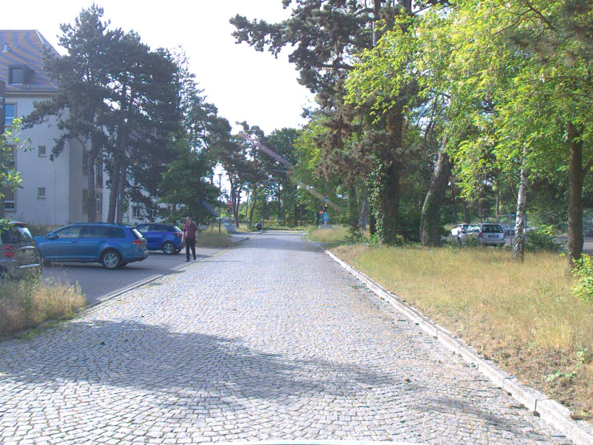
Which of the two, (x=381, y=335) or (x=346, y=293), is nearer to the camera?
(x=381, y=335)

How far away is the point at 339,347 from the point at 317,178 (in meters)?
27.5

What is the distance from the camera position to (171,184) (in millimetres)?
41835

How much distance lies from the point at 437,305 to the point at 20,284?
24.8 feet

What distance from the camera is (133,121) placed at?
153 ft

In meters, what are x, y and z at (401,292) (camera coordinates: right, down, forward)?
(2.26, 1.42, 12.88)

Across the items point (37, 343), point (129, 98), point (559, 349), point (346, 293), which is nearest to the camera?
point (559, 349)

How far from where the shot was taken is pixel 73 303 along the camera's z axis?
35.0 feet

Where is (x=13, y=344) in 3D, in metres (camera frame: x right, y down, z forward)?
(-3.71, 1.53, 7.82)

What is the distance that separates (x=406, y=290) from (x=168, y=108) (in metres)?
40.8

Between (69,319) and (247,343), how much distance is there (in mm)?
3851

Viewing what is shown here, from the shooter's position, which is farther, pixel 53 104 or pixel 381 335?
pixel 53 104

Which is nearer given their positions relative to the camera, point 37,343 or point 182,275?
point 37,343

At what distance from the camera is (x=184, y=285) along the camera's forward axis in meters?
15.4

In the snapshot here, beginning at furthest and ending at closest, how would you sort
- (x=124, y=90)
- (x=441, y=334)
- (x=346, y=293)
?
(x=124, y=90), (x=346, y=293), (x=441, y=334)

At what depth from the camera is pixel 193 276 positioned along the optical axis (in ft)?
58.8

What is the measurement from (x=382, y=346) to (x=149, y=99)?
152ft

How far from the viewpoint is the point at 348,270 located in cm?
2148

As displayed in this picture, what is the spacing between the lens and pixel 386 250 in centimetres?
2184

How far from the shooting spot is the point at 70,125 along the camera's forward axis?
146 feet

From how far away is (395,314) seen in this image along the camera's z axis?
36.2 ft

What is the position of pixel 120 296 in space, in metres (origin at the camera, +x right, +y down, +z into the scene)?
(-4.01, 1.60, 13.59)

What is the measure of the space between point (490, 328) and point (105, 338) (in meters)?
5.17
